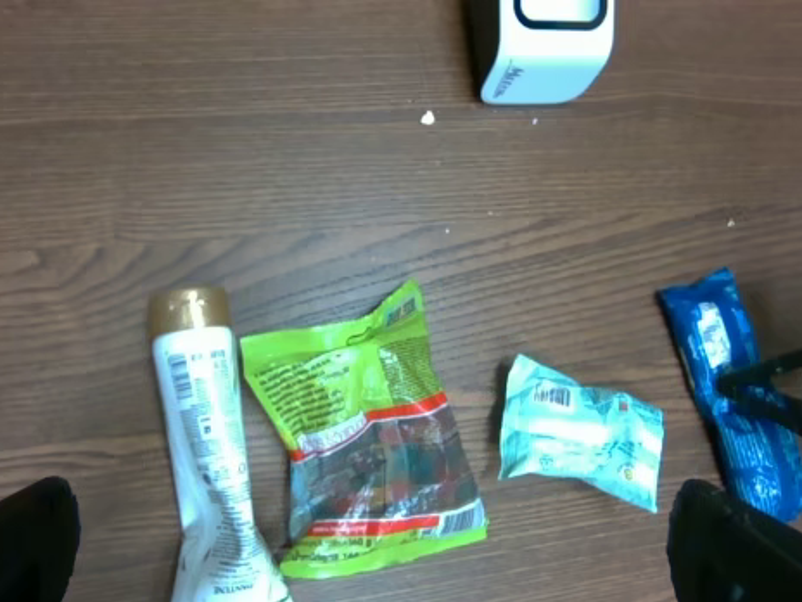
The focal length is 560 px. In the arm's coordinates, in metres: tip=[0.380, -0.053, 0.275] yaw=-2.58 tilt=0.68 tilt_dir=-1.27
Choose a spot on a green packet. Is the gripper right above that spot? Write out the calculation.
Green packet: at (388, 507)
Where the gripper would land: (274, 445)
Gap right in the picture ≈ 0.068 m
Gap up in the picture ≈ -0.036 m
Picture right, in the arm's axes = (cos(yaw), sin(yaw)) = (cos(-2.58), sin(-2.58)) = (-0.846, -0.533)
Picture up, in the arm's axes = (-sin(yaw), cos(yaw)) = (0.533, -0.846)
Move = gap right × picture right + gap up × picture up = 0.068 × (-0.846, -0.533) + (-0.036) × (0.533, -0.846) = (-0.077, -0.006) m
Goal = tip + move = (0.380, -0.053) + (-0.077, -0.006) = (0.303, -0.059) m
Distance to move = √((-0.077)² + (-0.006)²) = 0.077 m
Lined up (within 0.02 m)? 0.077 ≥ 0.02, so no
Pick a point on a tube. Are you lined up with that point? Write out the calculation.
Tube: at (230, 587)
Where the gripper would land: (274, 445)
Gap right in the picture ≈ -0.024 m
Gap up in the picture ≈ -0.072 m
Picture right, in the arm's axes = (cos(yaw), sin(yaw)) = (cos(-2.58), sin(-2.58)) = (-0.846, -0.533)
Picture up, in the arm's axes = (-sin(yaw), cos(yaw)) = (0.533, -0.846)
Move = gap right × picture right + gap up × picture up = -0.024 × (-0.846, -0.533) + (-0.072) × (0.533, -0.846) = (-0.018, 0.074) m
Goal = tip + move = (0.380, -0.053) + (-0.018, 0.074) = (0.362, 0.021) m
Distance to move = √((-0.018)² + 0.074²) = 0.076 m
Lined up (within 0.02 m)? 0.076 ≥ 0.02, so no
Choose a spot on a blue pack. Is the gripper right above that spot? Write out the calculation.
Blue pack: at (706, 317)
Where the gripper would land: (274, 445)
Gap right in the picture ≈ 0.313 m
Gap up in the picture ≈ 0.094 m
Picture right, in the arm's axes = (cos(yaw), sin(yaw)) = (cos(-2.58), sin(-2.58)) = (-0.846, -0.533)
Picture up, in the arm's axes = (-sin(yaw), cos(yaw)) = (0.533, -0.846)
Move = gap right × picture right + gap up × picture up = 0.313 × (-0.846, -0.533) + 0.094 × (0.533, -0.846) = (-0.215, -0.246) m
Goal = tip + move = (0.380, -0.053) + (-0.215, -0.246) = (0.165, -0.299) m
Distance to move = √((-0.215)² + (-0.246)²) = 0.327 m
Lined up (within 0.02 m)? 0.327 ≥ 0.02, so no
